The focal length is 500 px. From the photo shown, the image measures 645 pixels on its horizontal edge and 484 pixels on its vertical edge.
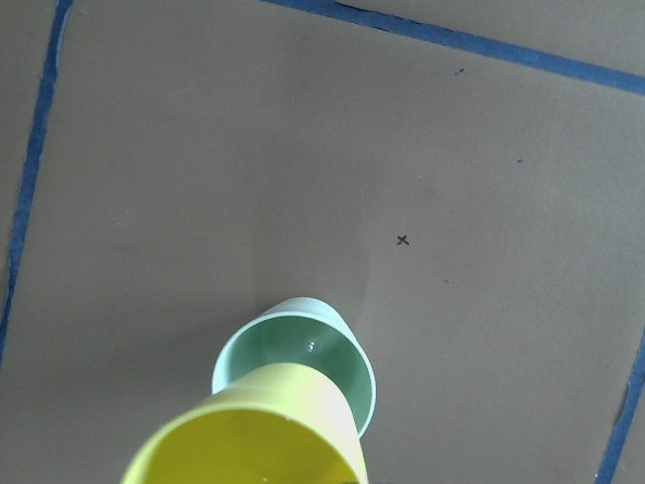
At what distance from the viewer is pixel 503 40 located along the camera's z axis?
297 mm

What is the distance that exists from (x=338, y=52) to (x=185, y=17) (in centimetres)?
9.4

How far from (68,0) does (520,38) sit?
0.271m

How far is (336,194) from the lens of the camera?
0.308m

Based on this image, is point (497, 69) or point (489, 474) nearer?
point (497, 69)

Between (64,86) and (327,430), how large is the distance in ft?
0.860

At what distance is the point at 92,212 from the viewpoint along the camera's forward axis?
312mm

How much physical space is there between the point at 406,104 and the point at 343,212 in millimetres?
75

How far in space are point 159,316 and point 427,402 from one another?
0.179 metres

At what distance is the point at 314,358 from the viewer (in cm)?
31.0

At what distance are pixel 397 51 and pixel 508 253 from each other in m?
0.139

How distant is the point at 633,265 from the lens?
1.011 feet

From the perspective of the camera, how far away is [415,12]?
0.974ft

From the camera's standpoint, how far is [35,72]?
0.305 meters

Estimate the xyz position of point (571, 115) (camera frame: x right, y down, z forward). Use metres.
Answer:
(0.149, -0.076, 0.301)

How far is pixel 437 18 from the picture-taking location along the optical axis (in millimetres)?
297

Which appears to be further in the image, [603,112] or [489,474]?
[489,474]

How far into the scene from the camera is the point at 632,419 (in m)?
0.318

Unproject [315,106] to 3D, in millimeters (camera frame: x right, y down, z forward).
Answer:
(-4, -82, 303)

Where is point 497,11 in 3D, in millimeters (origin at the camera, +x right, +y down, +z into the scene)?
(103, -136, 296)
